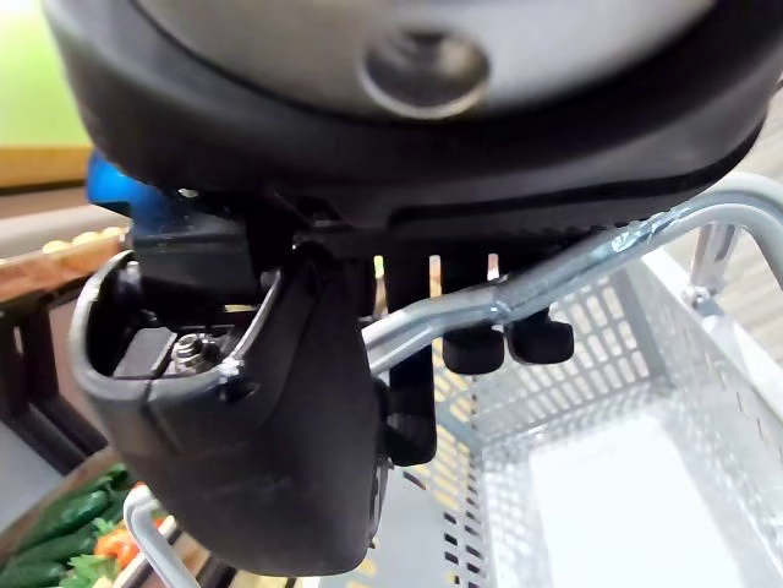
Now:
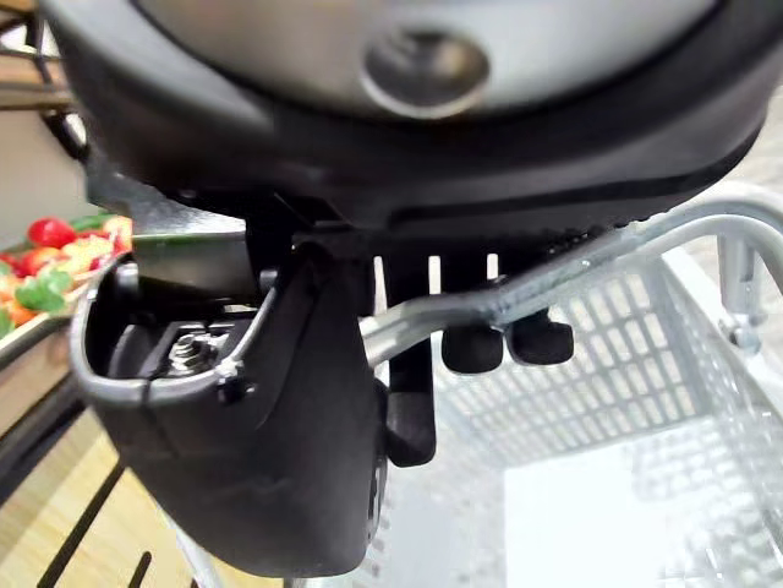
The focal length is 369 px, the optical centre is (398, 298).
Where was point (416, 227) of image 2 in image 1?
on the gripper
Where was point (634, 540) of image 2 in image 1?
out of view
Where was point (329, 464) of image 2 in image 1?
on the gripper
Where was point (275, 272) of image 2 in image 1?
on the gripper
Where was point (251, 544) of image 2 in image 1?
on the gripper
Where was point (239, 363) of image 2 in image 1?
on the gripper
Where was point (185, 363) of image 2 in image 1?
on the gripper
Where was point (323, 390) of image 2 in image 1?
on the gripper
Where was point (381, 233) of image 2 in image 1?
on the gripper
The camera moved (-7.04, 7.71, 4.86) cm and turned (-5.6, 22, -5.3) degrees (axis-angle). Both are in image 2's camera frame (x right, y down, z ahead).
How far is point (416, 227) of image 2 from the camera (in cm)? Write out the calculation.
Match in image 1: it moves with the camera, so can't triangulate
Depth ~ 6.1 cm
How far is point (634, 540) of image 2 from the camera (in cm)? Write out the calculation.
Match in image 1: out of view, so can't triangulate
Depth ~ 28.3 cm
